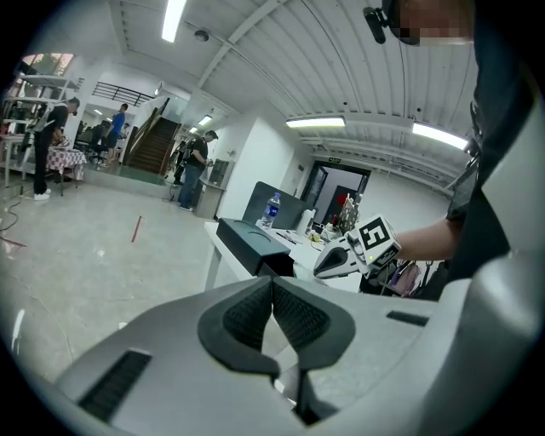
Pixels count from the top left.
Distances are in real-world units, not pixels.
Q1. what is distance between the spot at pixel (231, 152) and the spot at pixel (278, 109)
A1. About 5.2 ft apart.

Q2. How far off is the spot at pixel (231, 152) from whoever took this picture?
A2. It's 8.6 ft away.

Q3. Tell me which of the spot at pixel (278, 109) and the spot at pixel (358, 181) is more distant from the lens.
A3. The spot at pixel (358, 181) is further.

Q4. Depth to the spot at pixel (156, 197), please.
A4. It's about 7.7 ft away.

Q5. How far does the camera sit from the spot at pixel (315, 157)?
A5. Roughly 13.5 ft from the viewpoint.

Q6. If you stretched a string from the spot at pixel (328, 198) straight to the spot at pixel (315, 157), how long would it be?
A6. About 5.0 ft apart.

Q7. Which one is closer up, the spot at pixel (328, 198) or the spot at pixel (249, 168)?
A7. The closer one is the spot at pixel (249, 168).

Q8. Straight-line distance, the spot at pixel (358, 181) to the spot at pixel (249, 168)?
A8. Close to 10.0 ft.

